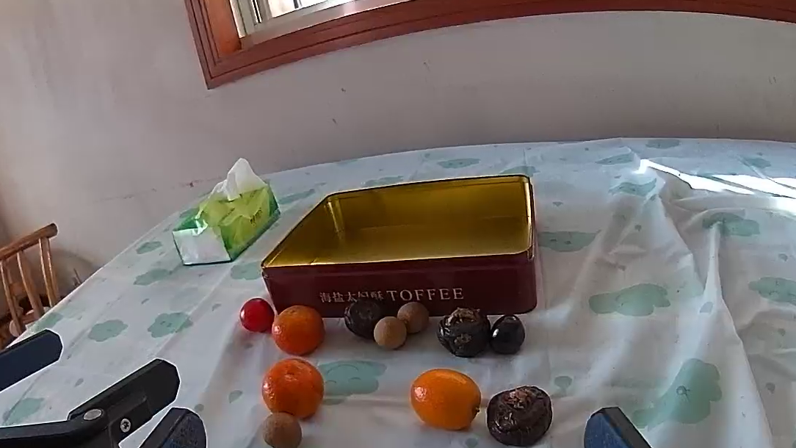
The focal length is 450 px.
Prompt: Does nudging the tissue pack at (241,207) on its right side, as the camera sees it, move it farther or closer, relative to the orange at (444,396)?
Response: farther

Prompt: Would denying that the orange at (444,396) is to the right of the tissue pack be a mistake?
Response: yes

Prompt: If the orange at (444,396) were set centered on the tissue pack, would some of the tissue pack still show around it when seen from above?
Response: yes

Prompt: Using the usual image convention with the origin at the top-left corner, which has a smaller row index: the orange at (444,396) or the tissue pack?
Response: the tissue pack

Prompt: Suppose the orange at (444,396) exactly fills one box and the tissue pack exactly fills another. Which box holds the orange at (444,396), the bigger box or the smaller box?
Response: the smaller box

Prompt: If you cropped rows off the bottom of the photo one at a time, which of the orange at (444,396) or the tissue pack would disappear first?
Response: the orange

